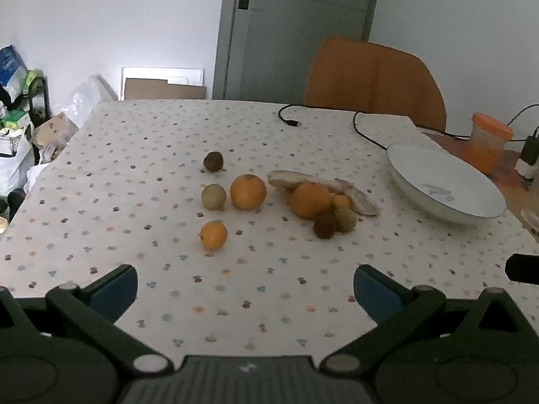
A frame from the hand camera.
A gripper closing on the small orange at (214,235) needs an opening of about 1.0 inches.
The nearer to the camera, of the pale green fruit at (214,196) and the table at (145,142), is the pale green fruit.
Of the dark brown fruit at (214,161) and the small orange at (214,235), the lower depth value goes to the small orange.
